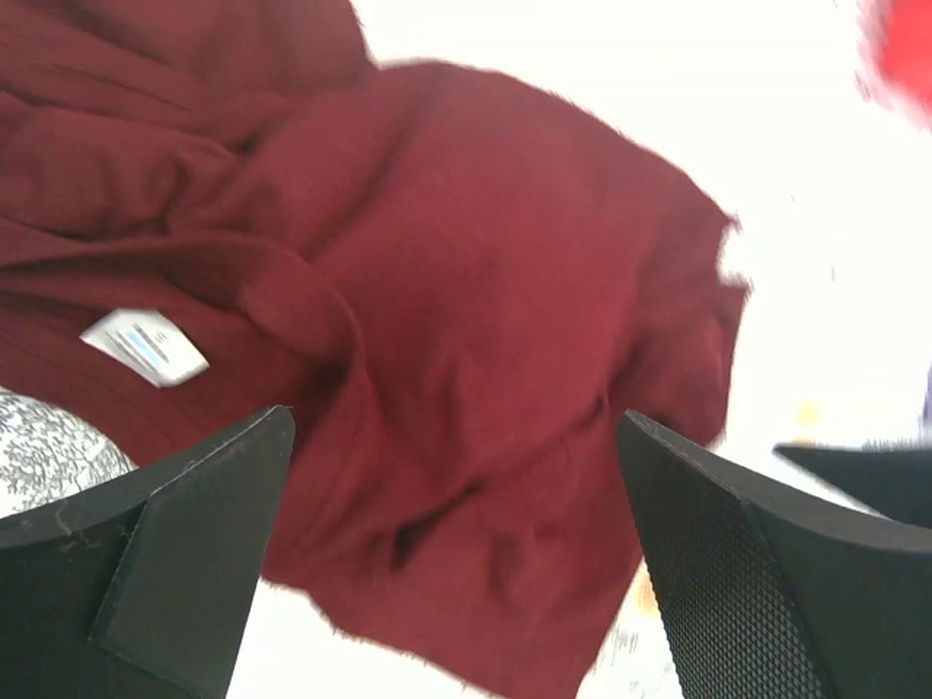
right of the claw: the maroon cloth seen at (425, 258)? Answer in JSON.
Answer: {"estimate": false}
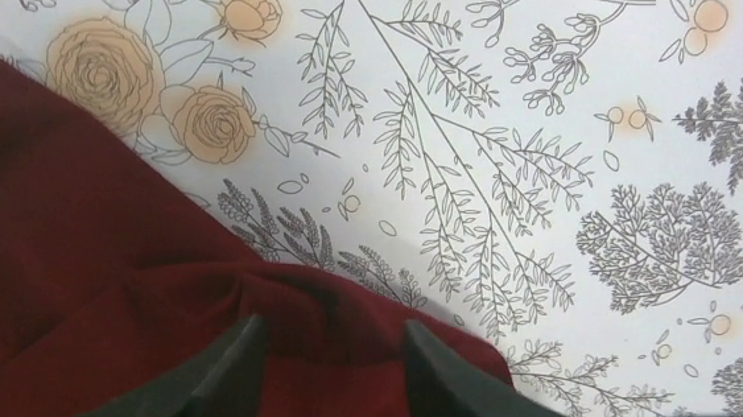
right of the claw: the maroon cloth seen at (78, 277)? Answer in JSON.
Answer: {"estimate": false}
